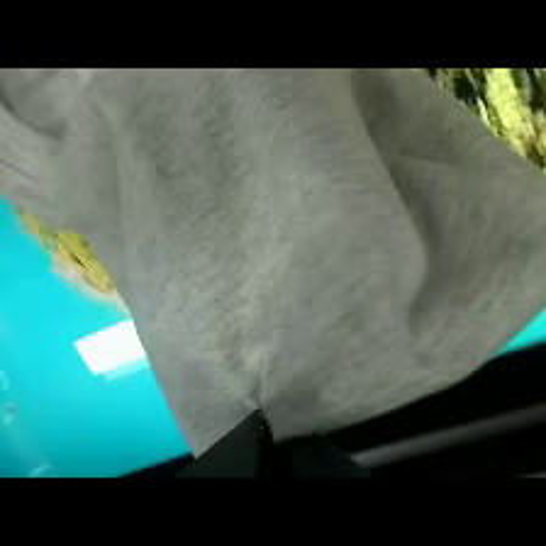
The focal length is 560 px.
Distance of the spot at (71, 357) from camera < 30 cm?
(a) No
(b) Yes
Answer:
a
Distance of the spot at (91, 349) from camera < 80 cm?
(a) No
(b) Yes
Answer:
b
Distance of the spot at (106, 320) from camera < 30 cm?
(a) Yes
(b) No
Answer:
b
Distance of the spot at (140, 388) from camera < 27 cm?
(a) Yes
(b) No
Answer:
b
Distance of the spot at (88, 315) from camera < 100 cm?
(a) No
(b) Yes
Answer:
b
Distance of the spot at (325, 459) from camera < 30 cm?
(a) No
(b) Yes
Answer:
b
